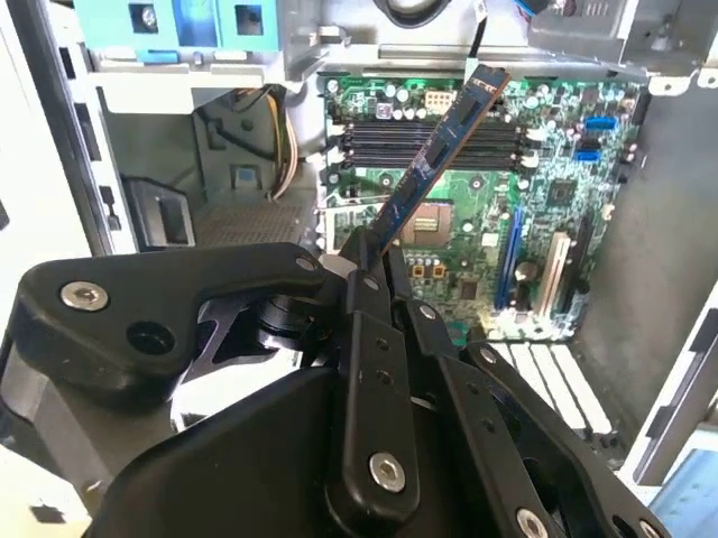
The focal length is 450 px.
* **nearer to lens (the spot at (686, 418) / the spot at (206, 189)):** the spot at (686, 418)
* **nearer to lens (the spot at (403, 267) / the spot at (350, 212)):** the spot at (403, 267)
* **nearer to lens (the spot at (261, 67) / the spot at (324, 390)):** the spot at (324, 390)
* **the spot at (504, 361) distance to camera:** 12 cm
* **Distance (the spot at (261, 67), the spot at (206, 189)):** 21 cm
